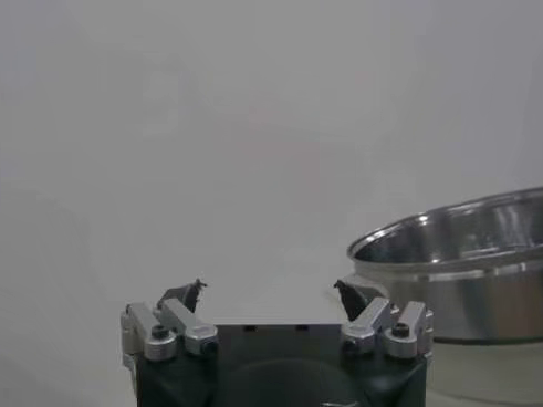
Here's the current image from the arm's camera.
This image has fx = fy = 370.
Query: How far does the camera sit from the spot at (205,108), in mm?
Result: 640 mm
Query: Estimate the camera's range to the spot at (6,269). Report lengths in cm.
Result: 59.4 cm
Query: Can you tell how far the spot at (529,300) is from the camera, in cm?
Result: 29.0 cm
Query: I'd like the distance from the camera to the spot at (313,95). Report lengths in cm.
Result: 67.8 cm
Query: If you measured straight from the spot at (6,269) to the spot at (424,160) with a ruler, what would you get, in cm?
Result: 79.2 cm
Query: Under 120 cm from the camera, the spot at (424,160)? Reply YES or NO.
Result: YES
